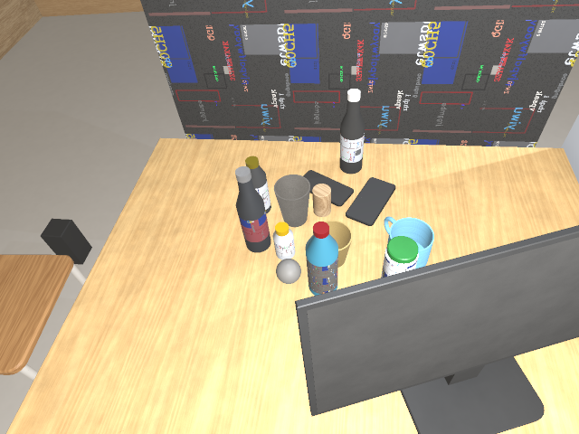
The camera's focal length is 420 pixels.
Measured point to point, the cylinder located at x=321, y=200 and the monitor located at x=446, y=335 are 508 mm apart.
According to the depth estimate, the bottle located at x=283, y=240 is 906 mm from the camera.
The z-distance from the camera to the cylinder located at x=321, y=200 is 984 mm.
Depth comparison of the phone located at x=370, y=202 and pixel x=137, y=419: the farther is the phone located at x=370, y=202.
